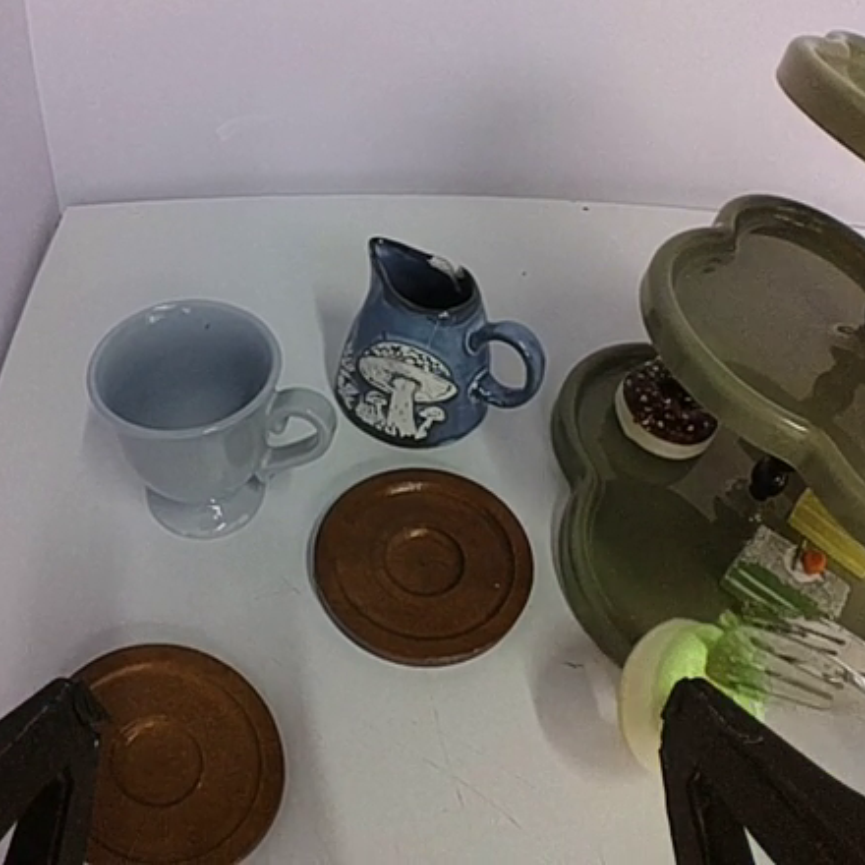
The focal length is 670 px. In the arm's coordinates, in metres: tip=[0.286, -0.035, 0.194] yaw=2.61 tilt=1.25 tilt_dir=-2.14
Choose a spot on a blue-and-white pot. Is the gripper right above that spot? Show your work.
Blue-and-white pot: pixel (413, 346)
Going straight down, the gripper lands at: (337, 854)
Offset right in the picture ≈ 0.028 m
Offset up in the picture ≈ 0.236 m
Picture right, in the arm's axes = (cos(yaw), sin(yaw)) = (cos(2.61), sin(2.61)) = (-0.862, 0.507)
Picture up, in the arm's axes = (-sin(yaw), cos(yaw)) = (-0.507, -0.862)
Move = offset right × picture right + offset up × picture up = 0.028 × (-0.862, 0.507) + 0.236 × (-0.507, -0.862) = (-0.144, -0.189) m
Target = tip + move = (0.286, -0.035) + (-0.144, -0.189) = (0.142, -0.224) m
Distance to move = √((-0.144)² + (-0.189)²) = 0.238 m
Lined up (within 0.02 m)? 0.238 ≥ 0.02, so no
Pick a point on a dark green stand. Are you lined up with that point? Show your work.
Dark green stand: pixel (590, 573)
Going straight down, the gripper lands at: (337, 854)
Offset right in the picture ≈ 0.123 m
Offset up in the picture ≈ 0.134 m
Picture right, in the arm's axes = (cos(yaw), sin(yaw)) = (cos(2.61), sin(2.61)) = (-0.862, 0.507)
Picture up, in the arm's axes = (-sin(yaw), cos(yaw)) = (-0.507, -0.862)
Move = offset right × picture right + offset up × picture up = 0.123 × (-0.862, 0.507) + 0.134 × (-0.507, -0.862) = (-0.174, -0.053) m
Target = tip + move = (0.286, -0.035) + (-0.174, -0.053) = (0.112, -0.088) m
Distance to move = √((-0.174)² + (-0.053)²) = 0.182 m
Lined up (within 0.02 m)? 0.182 ≥ 0.02, so no
